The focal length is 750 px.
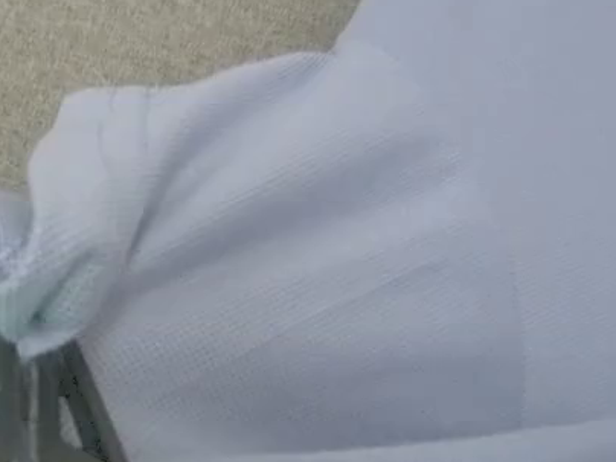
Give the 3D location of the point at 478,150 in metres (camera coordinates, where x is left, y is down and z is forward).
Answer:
(-0.037, -0.018, 0.196)

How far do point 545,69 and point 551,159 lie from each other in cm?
2.8

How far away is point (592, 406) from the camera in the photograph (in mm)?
178

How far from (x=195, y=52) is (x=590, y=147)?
9.7 centimetres

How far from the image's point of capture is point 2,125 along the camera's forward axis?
16.7 centimetres

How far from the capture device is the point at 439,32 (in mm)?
212

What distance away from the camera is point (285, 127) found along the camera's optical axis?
0.536 feet

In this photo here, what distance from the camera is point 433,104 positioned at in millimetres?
195

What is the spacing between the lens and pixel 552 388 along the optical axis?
0.581 ft

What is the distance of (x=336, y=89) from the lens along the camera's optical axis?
0.576 feet

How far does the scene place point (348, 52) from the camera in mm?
194

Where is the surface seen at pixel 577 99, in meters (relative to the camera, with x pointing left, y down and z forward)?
(-0.063, -0.032, 0.216)

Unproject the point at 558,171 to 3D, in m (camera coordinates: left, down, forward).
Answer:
(-0.055, -0.014, 0.202)

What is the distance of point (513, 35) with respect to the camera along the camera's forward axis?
0.721 ft

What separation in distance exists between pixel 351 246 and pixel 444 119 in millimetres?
46
